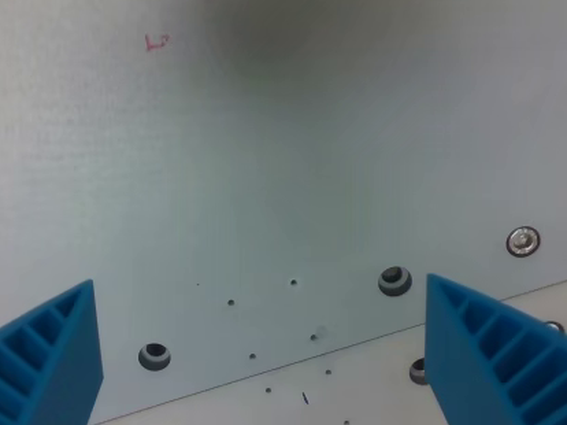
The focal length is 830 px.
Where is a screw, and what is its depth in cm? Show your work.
Pixel: (522, 240)
Edges: (506, 241), (540, 241)
Apparent size = 540 - 506 = 34 px
True size ≈ 2.0 cm
Distance = focal length × true size / apparent size = 830 × 2.0 / 34 = 48.8 cm
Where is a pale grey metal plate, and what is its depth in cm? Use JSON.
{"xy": [223, 147], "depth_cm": 45.6}
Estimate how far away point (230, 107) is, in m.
0.45
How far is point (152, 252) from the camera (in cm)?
48.4
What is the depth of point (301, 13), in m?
0.43
